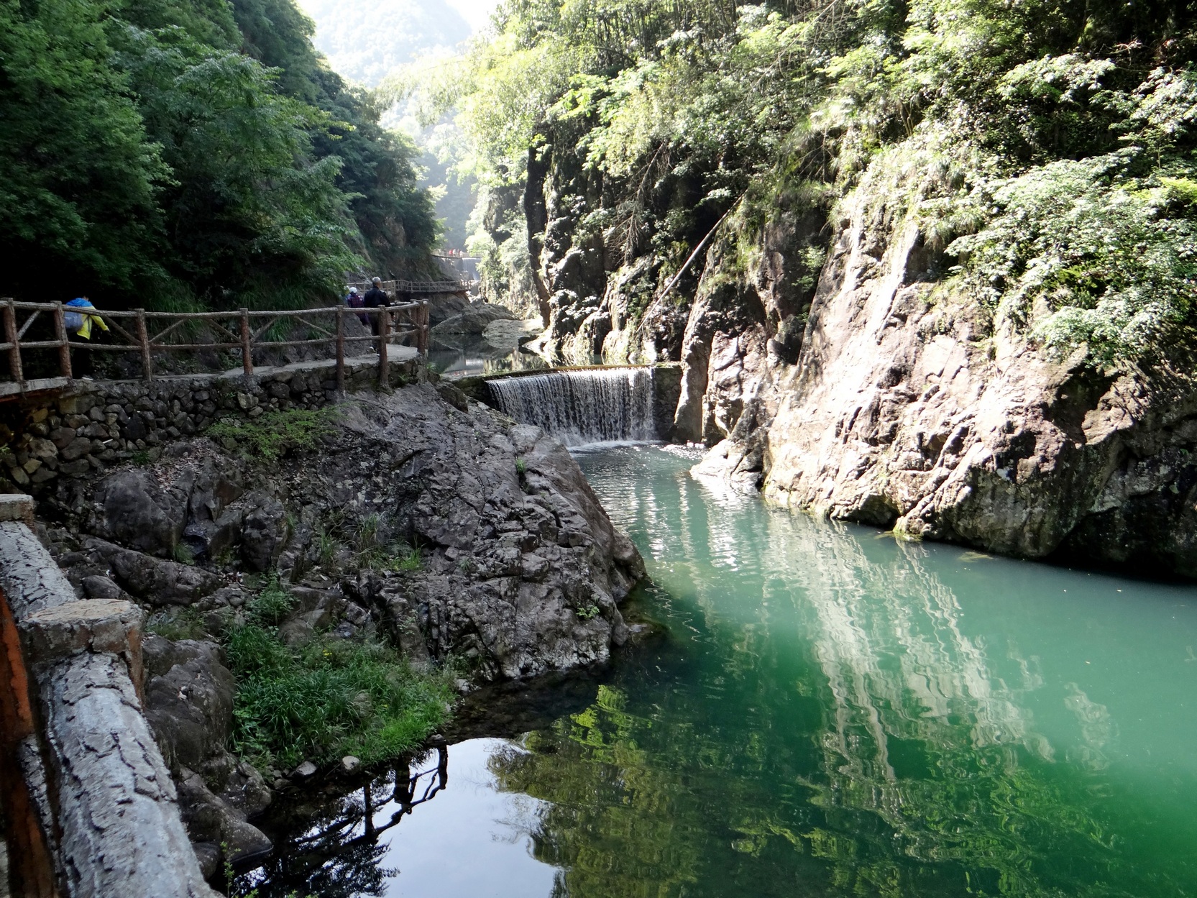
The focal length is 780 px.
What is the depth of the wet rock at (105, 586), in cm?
650.8
